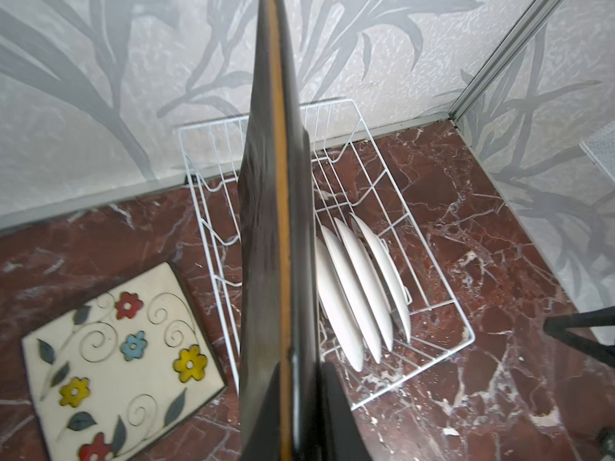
Looking at this photo, what's the depth of pixel column 326, row 15? I need it in cm.
=> 39.1 centimeters
Is pixel column 507, row 346 in front of pixel column 487, row 81, as seen from the camera?
=> Yep
Between pixel column 85, row 314 and pixel column 20, row 29, what's closest to the camera?
=> Pixel column 20, row 29
